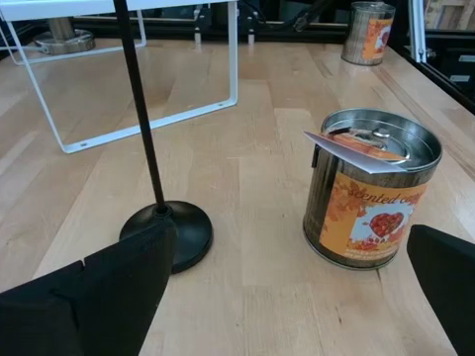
Lengthwise, the labelled can located at column 371, row 193 comes in at around 112 mm.
A grasp on the labelled can located at column 371, row 193 requires a jaw opening of about 70 mm.
